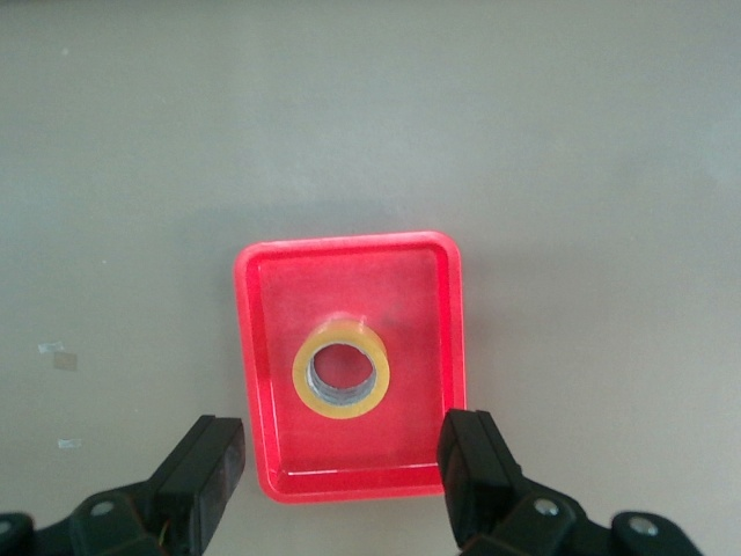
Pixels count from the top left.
need width of the red tray
In inches, please.
Answer: 10.4
How far from the camera would you say the red tray is, in inches?
Answer: 22.0
In this picture, how far from the camera is the tape @ x=332, y=402, in inches?
Answer: 21.2
